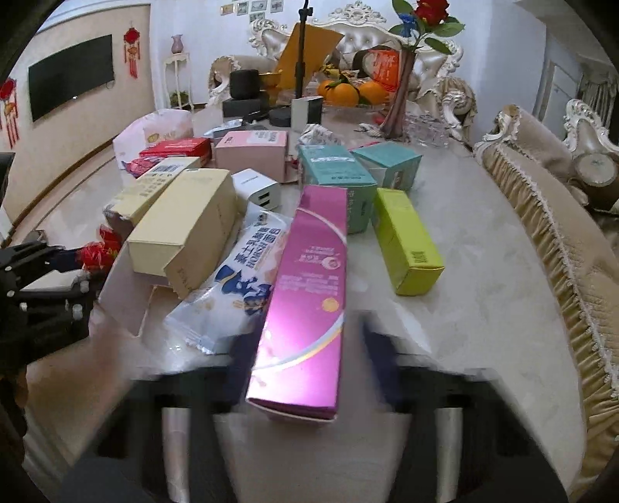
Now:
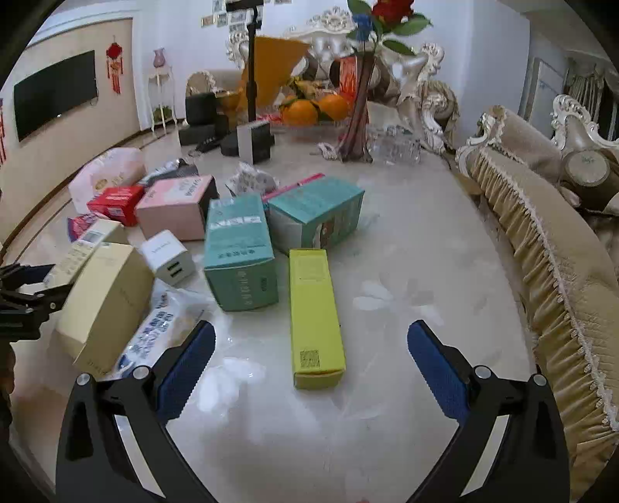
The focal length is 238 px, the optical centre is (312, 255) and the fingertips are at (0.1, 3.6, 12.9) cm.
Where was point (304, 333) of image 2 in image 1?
[409, 240]
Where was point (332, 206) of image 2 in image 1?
[404, 160]
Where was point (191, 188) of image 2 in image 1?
[271, 136]
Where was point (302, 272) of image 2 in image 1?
[393, 202]
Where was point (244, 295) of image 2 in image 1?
[347, 216]
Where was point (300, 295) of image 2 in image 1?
[397, 216]
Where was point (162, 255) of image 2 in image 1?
[252, 187]
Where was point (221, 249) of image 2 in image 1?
[330, 174]
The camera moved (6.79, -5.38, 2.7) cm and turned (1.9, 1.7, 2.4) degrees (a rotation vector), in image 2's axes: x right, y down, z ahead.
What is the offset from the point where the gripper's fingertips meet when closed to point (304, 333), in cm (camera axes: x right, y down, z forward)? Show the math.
Match in image 1: (409, 240)
Lens distortion: small
With the camera's turn undone = (409, 240) rotated by (-1.9, -1.7, -2.4) degrees = (400, 244)
Shift in x = 400 - 304 = 96 px
Pixels from centre = 400 - 312 = 88 px
Depth = (focal length * move right - pixels from centre * move ahead) / shift = (238 * 6.79 - 88 * 2.7) / 96 = (1616.02 - 237.6) / 96 = 1378.42 / 96 = 14.4 cm
Right of the camera ~ -0.5 cm
Down from the camera ~ 4.9 cm
From the fingertips = (right, down, depth) - fingertips = (-0.5, 4.9, 14.4) - (0.1, 3.6, 12.9) = (-0.6, 1.3, 1.5) cm
Between the fingers? maybe
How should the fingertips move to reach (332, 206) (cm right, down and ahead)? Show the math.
Match in image 1: (404, 160)
Lens distortion: too large to triangulate
Depth ~ 20.1 cm
Right of the camera = (x - centre x) * depth / focal length = (332 - 312) * 20.1 / 238 = 1.7 cm
Down from the camera = (y - centre y) * depth / focal length = (206 - 255) * 20.1 / 238 = -4.1 cm
From the fingertips = (right, down, depth) - fingertips = (1.7, -4.1, 20.1) - (0.1, 3.6, 12.9) = (1.6, -7.7, 7.2) cm
Between the fingers? no
